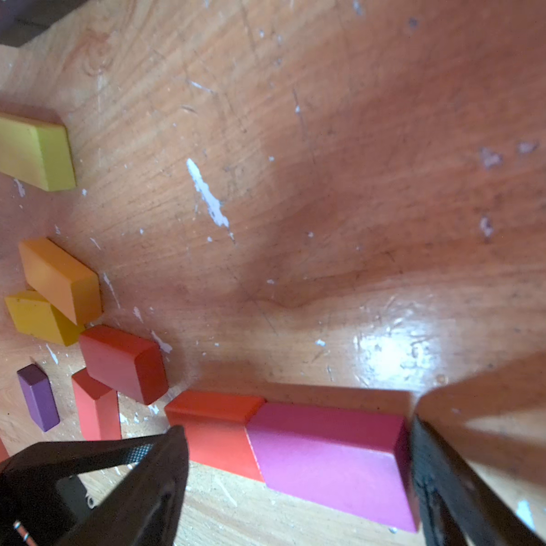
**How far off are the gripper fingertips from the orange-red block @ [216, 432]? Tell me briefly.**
Distance from the fingertips to the orange-red block @ [216, 432]: 5.2 centimeters.

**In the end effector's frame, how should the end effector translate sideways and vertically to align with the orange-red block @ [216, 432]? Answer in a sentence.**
Aligning the claw with the orange-red block @ [216, 432] in gripper coordinates takes 3.6 centimeters to the left and 2.8 centimeters down.

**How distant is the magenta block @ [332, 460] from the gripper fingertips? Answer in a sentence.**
Distance from the claw tips to the magenta block @ [332, 460] is estimated at 1.3 centimeters.

